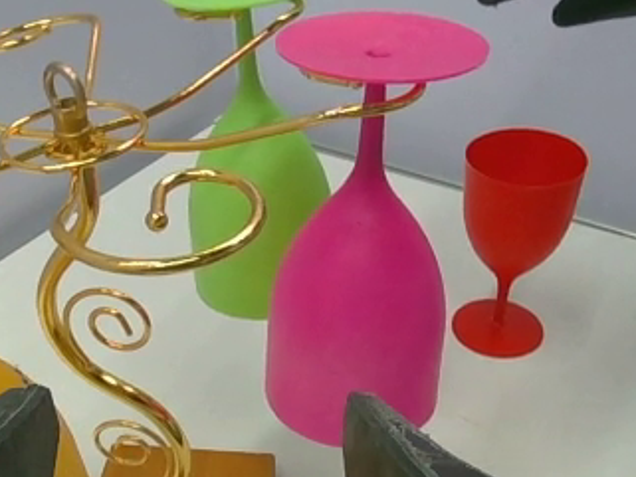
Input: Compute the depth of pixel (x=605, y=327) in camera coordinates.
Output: 67.9 centimeters.
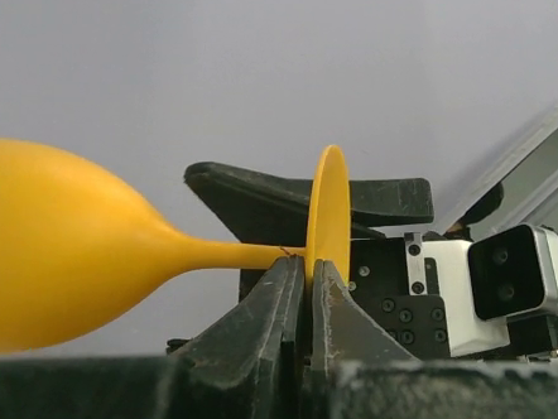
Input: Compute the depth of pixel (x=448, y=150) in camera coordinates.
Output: 79.6 centimeters.
